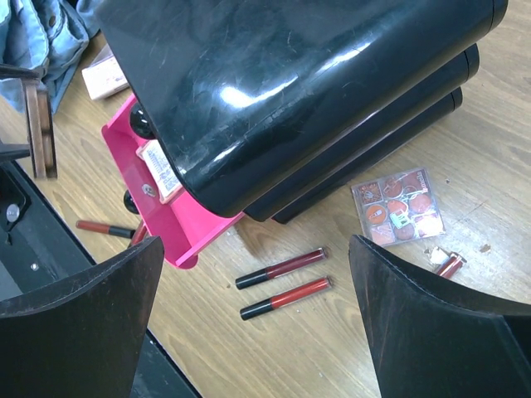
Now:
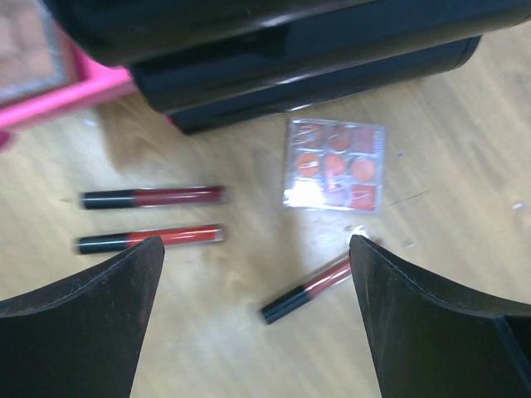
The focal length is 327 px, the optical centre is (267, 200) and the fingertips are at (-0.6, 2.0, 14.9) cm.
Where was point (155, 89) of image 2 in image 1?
[257, 212]
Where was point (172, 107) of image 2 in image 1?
[270, 214]
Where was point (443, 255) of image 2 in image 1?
[527, 251]
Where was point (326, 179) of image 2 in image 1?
[393, 219]
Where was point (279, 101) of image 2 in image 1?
[341, 177]
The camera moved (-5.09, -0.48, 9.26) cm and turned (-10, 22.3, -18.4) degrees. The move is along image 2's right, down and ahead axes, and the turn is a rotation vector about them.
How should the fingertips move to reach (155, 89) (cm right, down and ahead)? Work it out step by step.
In image 1: (257, 212)
Lens distortion: small
Without the rotation = (257, 212) rotated by (10, -22.3, 18.4) degrees = (128, 127)
Parallax in y = 127 - 89 = 38 px
Pixels from centre = 127 - 200 = -73 px
Depth = (focal length · move down - pixels from centre · move ahead) / parallax = (327 · (-0.48) - (-73) · 9.26) / 38 = (-156.96 - (-675.98)) / 38 = 519.02 / 38 = 13.7 cm
Right of the camera = (x - centre x) · depth / focal length = (155 - 267) · 13.7 / 327 = -4.7 cm
Down from the camera = (y - centre y) · depth / focal length = (89 - 200) · 13.7 / 327 = -4.7 cm
Offset = (right, down, depth) - fingertips = (-4.7, -4.7, 13.7) - (-0.6, 2.0, 14.9) = (-4.1, -6.7, -1.2) cm
Would the fingertips close on that exact spot? no
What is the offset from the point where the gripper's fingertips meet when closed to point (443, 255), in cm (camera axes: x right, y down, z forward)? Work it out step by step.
In image 1: (527, 251)
Lens distortion: small
Without the rotation = (527, 251) rotated by (10, -22.3, 18.4) degrees = (346, 236)
Parallax in x = 346 - 443 = -97 px
Pixels from centre = 346 - 267 = 79 px
Depth = (focal length · move right - pixels from centre · move ahead) / parallax = (327 · (-5.09) - 79 · 9.26) / (-97) = (-1664.43 - 731.54) / (-97) = -2395.97 / (-97) = 24.7 cm
Right of the camera ≈ 13.5 cm
Down from the camera ≈ 4.2 cm
Offset = (right, down, depth) - fingertips = (13.5, 4.2, 24.7) - (-0.6, 2.0, 14.9) = (14.1, 2.2, 9.8) cm
Would the fingertips close on that exact spot? no
